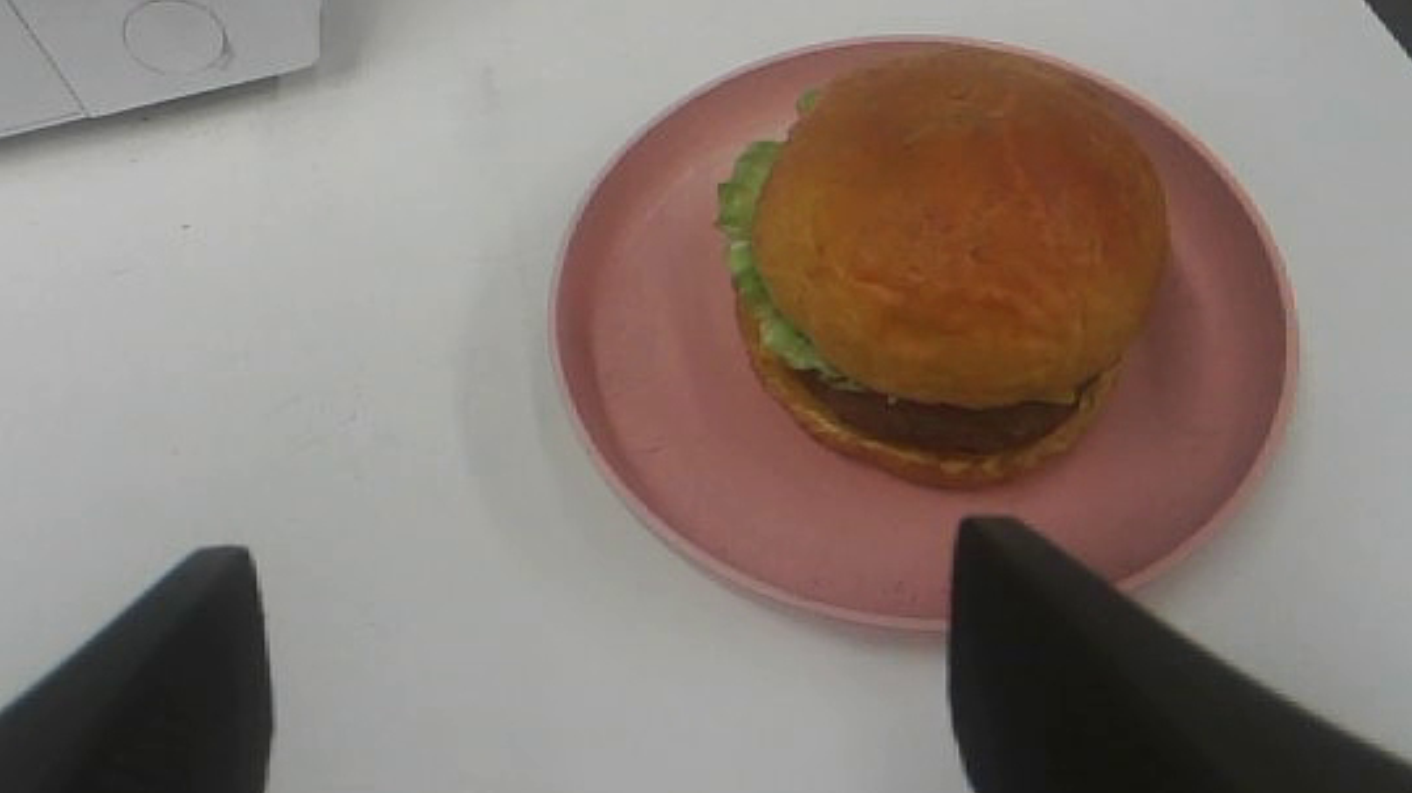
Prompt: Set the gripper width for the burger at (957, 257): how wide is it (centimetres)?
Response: 12

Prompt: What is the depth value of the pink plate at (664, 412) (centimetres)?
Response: 41

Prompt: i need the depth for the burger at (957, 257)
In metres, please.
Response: 0.31

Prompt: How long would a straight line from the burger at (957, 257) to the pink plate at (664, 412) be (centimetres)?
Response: 12

